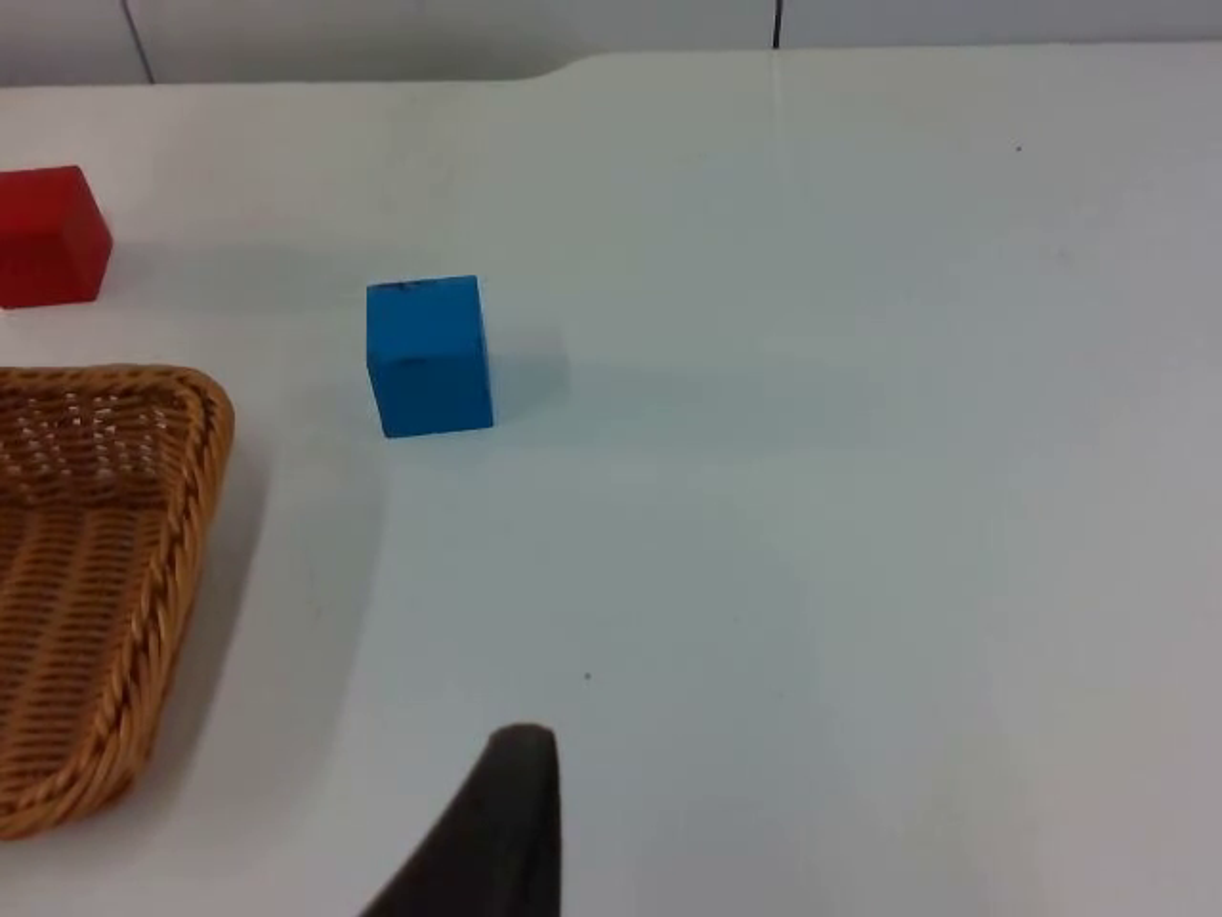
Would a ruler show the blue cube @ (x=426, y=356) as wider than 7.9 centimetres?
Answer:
no
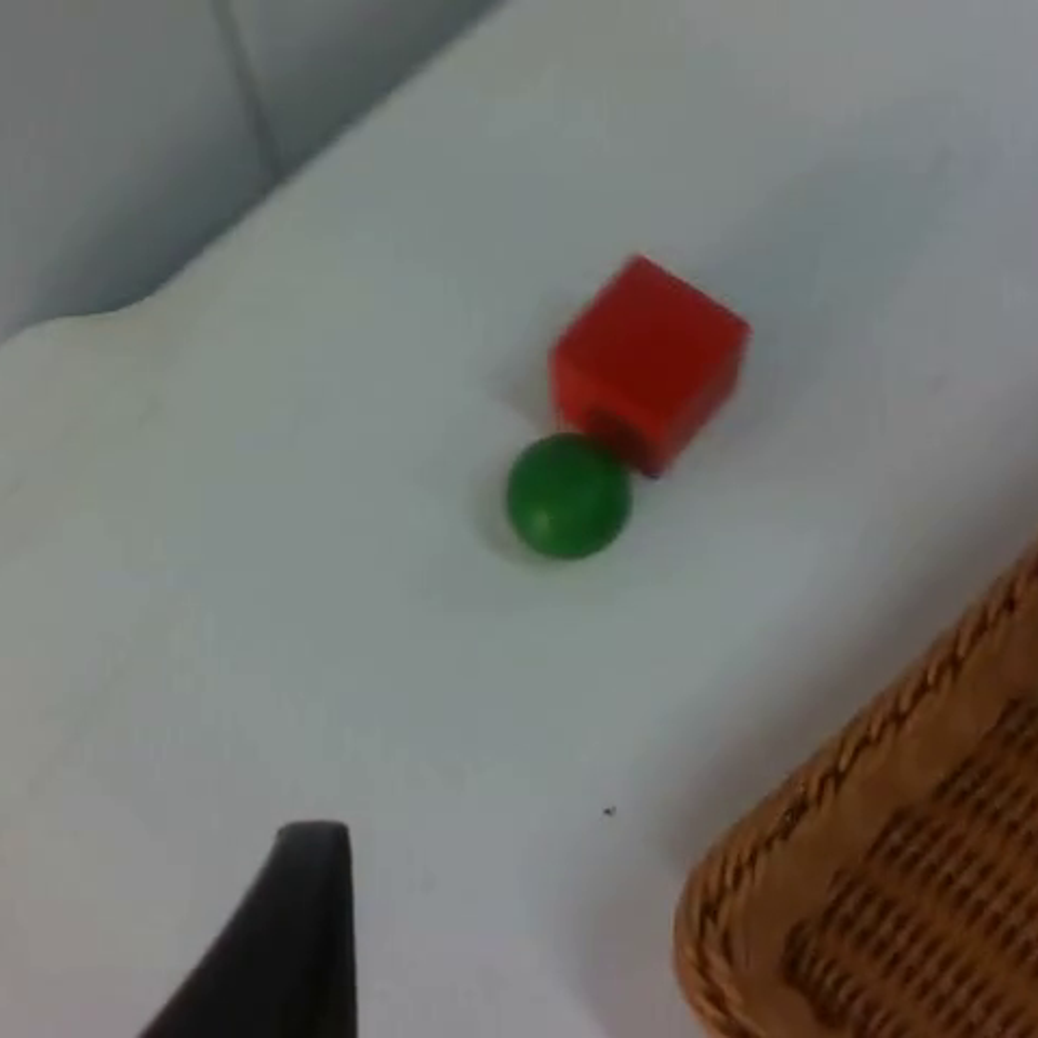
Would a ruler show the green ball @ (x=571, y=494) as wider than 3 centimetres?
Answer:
yes
